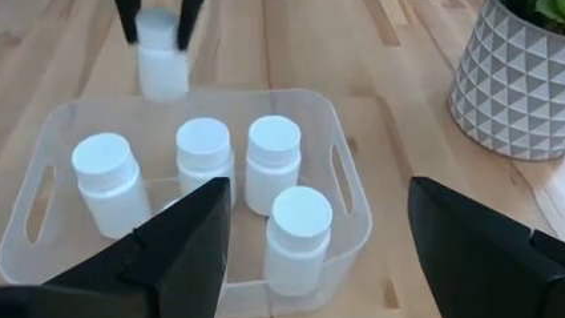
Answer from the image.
Reading the picture like a line of English text, which of the small white pill bottle at (301,214) or the cap at (107,168) would you reach last?
[1] the cap [2] the small white pill bottle
2
If a cover slid in from the right edge of the image, would the small white pill bottle at (301,214) be hidden before or after the cap at (107,168)?
[1] after [2] before
2
